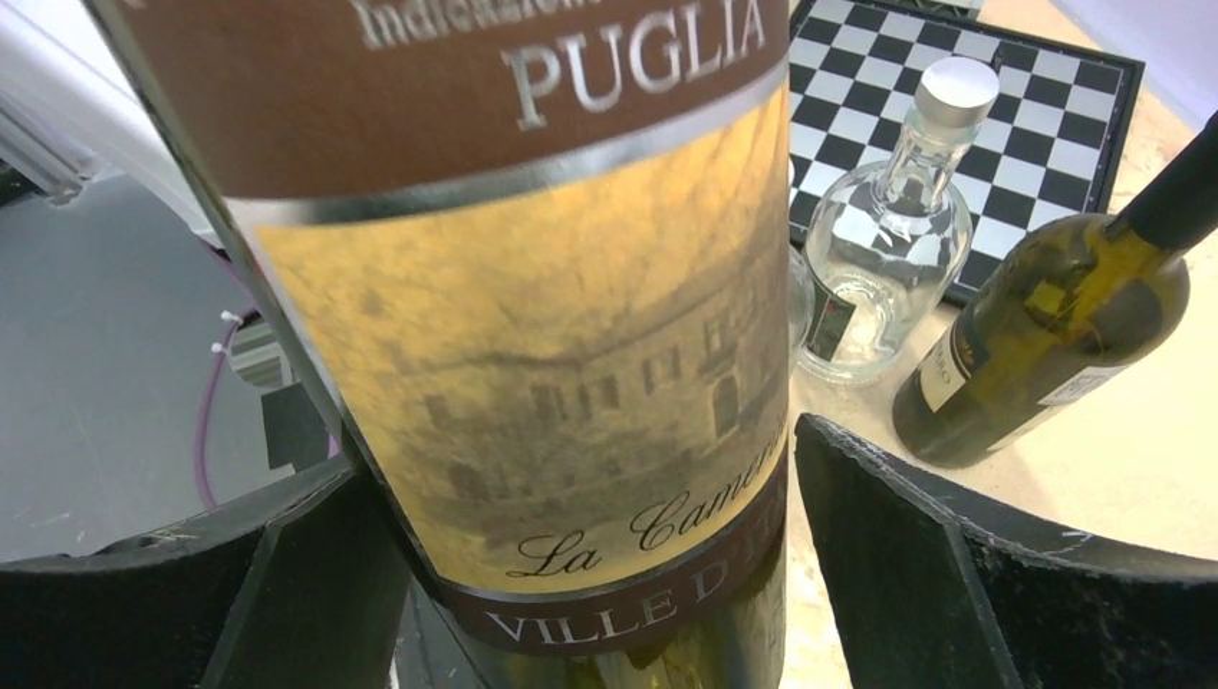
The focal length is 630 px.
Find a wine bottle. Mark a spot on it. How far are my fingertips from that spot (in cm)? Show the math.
Where the fingertips would meet: pixel (612, 463), depth ≈ 14.8 cm
Wine bottle: pixel (1076, 309), depth ≈ 27.1 cm
Forward = object depth − fingertip depth = 27.1 − 14.8 = 12.3 cm
Right of the fingertips ≈ 20.2 cm
Down from the fingertips ≈ -4.5 cm
Straight-line distance = √(forward² + right² + down²) = √(12.3² + 20.2² + (-4.5)²) = 24.1 cm
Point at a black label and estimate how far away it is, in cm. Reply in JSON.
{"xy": [830, 307], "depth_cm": 38.9}
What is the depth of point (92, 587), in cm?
6.3
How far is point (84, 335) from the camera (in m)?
0.538
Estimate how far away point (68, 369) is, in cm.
52.4
